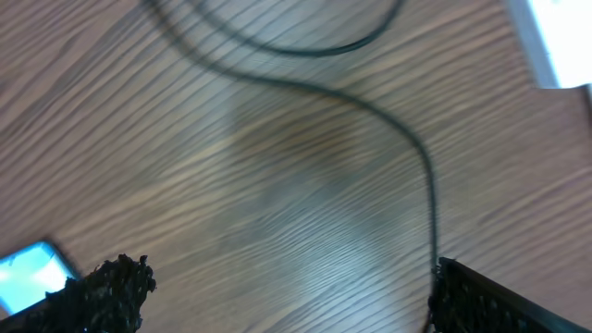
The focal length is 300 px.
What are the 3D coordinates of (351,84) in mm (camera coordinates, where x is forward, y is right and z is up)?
(229, 44, 62)

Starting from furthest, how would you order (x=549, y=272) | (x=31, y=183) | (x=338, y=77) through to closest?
(x=549, y=272) → (x=31, y=183) → (x=338, y=77)

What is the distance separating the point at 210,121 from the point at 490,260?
0.895 ft

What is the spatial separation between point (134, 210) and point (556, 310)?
39.7 centimetres

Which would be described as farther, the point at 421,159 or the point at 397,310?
the point at 397,310

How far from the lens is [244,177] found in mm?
248

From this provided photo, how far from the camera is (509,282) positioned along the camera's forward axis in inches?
10.77

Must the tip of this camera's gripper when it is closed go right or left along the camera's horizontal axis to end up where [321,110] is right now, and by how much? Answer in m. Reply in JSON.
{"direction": "right", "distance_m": 0.022}

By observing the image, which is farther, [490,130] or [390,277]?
[390,277]

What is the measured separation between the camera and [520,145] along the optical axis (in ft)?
0.792

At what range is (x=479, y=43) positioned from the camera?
22.2cm

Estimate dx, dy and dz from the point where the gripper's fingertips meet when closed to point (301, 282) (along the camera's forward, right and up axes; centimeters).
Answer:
(17.8, 0.7, -7.2)

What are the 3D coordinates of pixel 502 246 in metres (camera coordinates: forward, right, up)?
(0.264, 0.186, -0.072)

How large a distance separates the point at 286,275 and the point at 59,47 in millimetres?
256

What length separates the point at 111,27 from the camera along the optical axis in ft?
0.716

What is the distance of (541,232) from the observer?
0.261 metres

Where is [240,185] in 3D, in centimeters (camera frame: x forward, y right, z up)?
(24.9, -4.4, -1.7)

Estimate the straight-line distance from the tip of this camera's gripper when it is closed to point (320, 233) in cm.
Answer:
16.9

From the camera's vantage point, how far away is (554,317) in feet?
0.198

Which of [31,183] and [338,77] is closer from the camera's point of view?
[338,77]

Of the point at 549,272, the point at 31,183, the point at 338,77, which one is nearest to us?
the point at 338,77

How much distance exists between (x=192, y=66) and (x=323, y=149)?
0.119m

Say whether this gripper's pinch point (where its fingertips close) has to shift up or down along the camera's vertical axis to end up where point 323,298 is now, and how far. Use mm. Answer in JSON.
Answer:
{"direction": "down", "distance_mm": 89}

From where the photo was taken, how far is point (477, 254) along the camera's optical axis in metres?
0.267

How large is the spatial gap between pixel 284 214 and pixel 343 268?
75mm

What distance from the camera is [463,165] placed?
9.67 inches

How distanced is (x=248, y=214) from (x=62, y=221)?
6.36 inches
